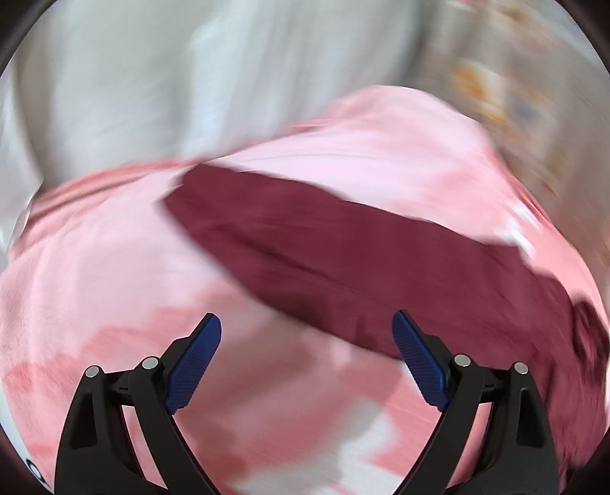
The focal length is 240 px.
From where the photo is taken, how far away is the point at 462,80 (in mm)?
355

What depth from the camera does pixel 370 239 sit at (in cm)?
21.4

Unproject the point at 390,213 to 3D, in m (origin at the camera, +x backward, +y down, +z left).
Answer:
(-0.245, -0.037, -0.094)

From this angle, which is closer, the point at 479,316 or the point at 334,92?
the point at 479,316

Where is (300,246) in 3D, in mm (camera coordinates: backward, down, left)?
(-193, -1, 3)

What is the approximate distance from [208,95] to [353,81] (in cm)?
29.2

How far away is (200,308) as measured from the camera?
155 millimetres

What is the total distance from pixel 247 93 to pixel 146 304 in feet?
0.94

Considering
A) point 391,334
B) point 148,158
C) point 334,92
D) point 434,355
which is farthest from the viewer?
point 334,92

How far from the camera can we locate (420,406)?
0.426ft

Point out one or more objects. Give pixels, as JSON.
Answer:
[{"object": "pink blanket", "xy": [95, 267]}]

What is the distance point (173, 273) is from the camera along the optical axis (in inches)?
6.56

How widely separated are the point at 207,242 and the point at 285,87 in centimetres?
27.2

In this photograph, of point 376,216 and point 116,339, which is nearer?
point 116,339

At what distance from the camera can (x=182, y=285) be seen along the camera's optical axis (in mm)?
162

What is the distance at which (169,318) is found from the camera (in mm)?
144

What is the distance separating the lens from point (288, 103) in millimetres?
328

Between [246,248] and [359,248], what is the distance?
9.7 centimetres
